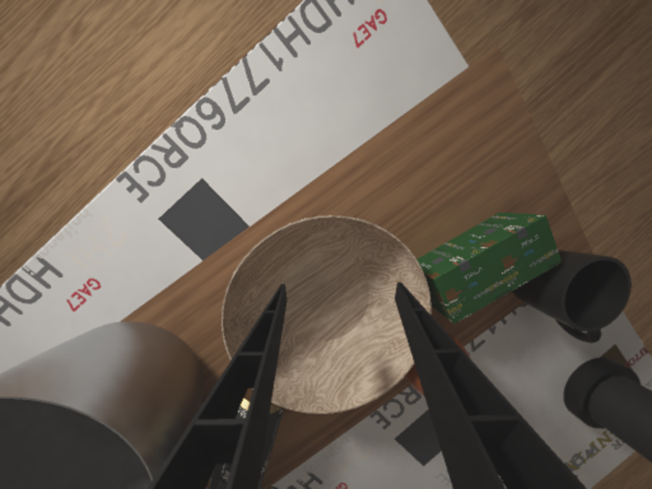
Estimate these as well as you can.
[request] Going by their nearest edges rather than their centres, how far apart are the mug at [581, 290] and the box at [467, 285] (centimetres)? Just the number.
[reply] 0.8
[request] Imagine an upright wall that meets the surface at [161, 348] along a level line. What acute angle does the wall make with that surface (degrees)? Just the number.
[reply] 6
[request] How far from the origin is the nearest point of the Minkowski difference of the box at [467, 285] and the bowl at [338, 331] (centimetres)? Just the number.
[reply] 0.8
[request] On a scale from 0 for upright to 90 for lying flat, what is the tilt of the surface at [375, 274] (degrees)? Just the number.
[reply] 60
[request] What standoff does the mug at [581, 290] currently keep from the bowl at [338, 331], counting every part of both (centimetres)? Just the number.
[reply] 12.5
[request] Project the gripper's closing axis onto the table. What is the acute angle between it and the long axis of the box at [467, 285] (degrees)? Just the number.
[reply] 28
